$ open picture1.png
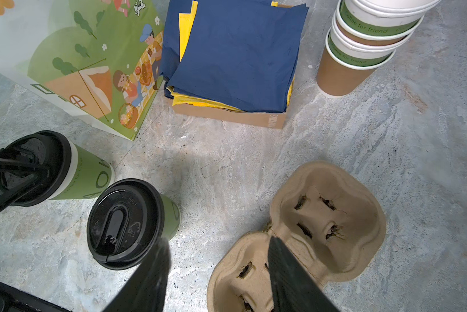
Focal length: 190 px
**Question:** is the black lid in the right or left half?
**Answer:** Left

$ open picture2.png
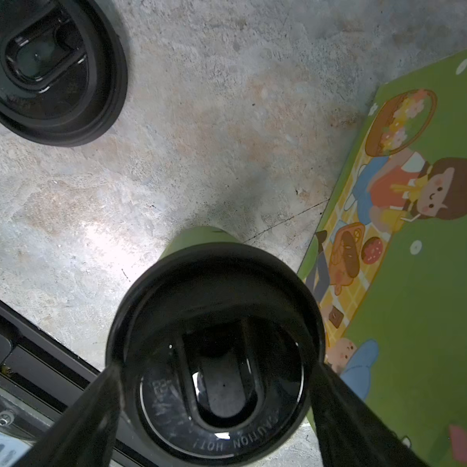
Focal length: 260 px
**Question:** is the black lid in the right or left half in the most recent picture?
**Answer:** Left

